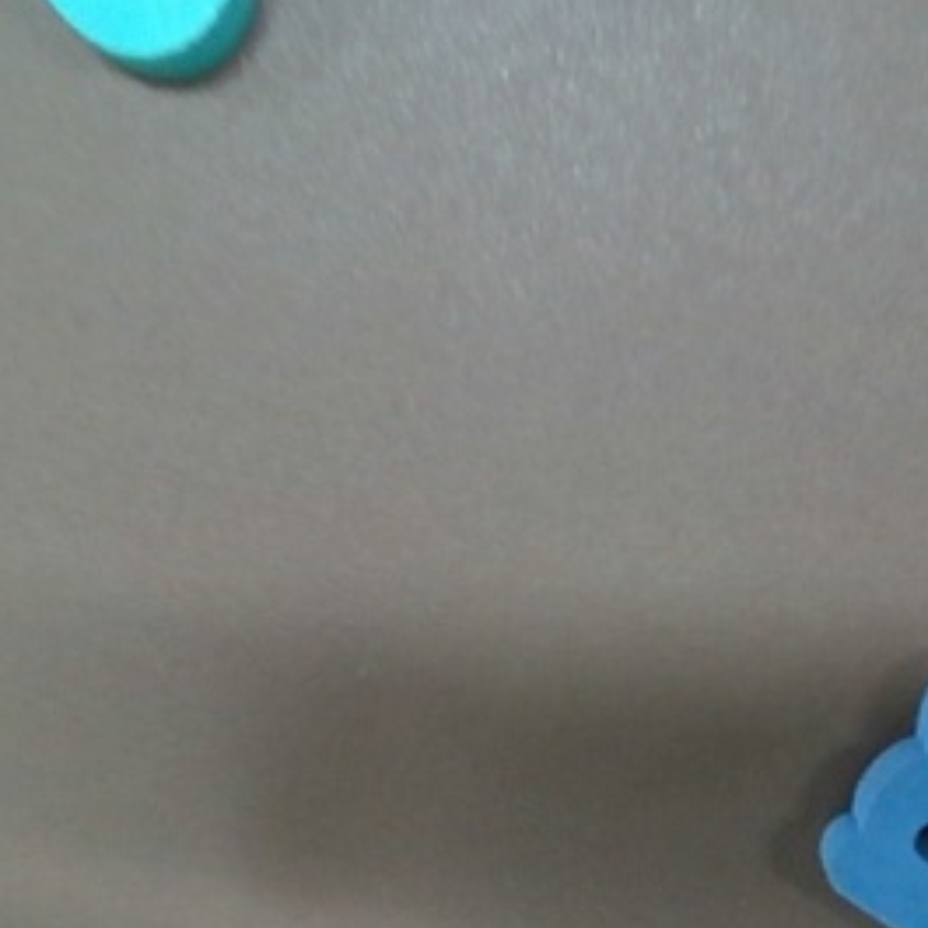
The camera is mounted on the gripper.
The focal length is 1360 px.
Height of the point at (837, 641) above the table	0 mm.
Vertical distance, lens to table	161 mm.
